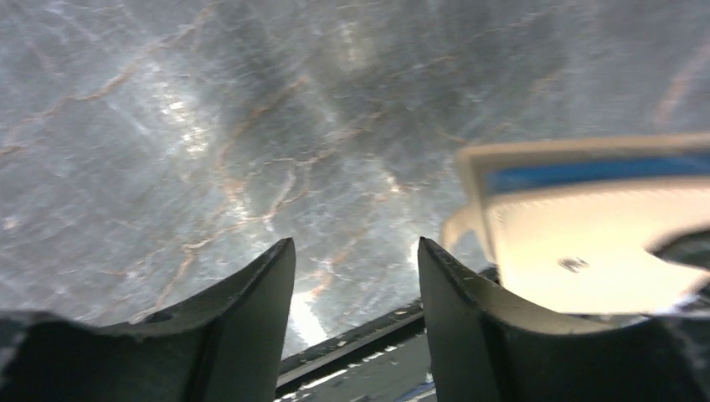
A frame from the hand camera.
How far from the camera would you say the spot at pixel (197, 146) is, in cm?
18.4 centimetres from the camera.
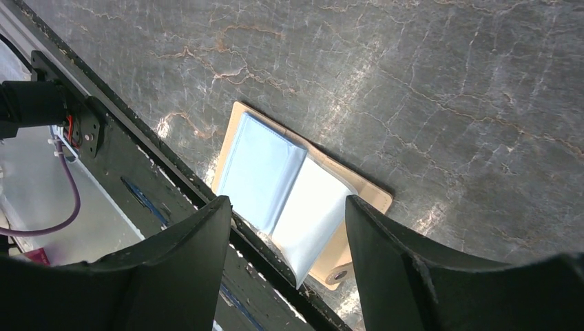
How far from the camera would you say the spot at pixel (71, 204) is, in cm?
52.1 centimetres from the camera.
